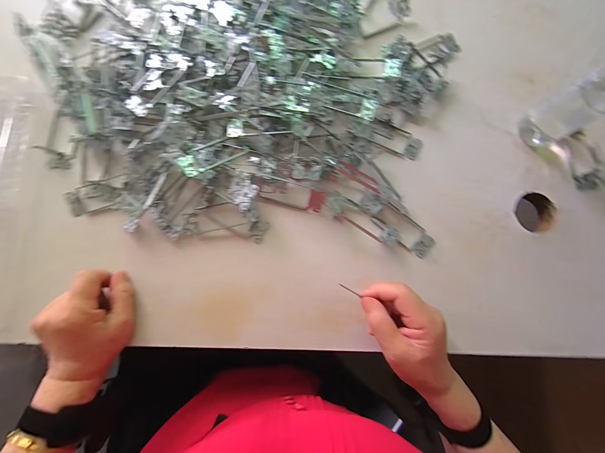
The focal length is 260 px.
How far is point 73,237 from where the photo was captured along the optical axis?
0.35m

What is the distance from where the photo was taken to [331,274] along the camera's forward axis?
14.04 inches

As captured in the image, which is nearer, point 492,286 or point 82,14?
point 492,286

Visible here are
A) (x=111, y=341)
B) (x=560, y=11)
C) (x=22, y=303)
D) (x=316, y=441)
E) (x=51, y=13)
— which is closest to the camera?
(x=316, y=441)

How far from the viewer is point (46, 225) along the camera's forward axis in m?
0.36

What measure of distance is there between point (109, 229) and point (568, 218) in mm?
627

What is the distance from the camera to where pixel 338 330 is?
1.109ft

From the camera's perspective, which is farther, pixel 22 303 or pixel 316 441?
pixel 22 303

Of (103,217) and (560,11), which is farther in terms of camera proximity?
(560,11)

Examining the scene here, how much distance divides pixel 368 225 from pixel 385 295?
10.2 centimetres

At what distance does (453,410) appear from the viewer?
0.28 meters

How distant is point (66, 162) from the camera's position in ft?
1.22

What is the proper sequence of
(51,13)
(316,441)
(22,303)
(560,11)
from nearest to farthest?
(316,441), (22,303), (51,13), (560,11)

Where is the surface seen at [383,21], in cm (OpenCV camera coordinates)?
(12.7, -32.4, 40.8)

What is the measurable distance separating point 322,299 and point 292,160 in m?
0.19

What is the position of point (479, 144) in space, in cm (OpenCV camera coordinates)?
(26.3, -12.1, 38.5)

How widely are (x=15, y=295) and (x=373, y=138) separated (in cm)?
52.7

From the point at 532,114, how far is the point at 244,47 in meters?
0.42

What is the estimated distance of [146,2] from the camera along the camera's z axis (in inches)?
15.44

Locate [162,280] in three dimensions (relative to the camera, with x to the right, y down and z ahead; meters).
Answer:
(-0.190, 0.073, 0.351)

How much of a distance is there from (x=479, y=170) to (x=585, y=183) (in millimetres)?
148

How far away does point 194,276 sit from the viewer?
356 mm

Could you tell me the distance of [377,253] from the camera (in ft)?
1.17
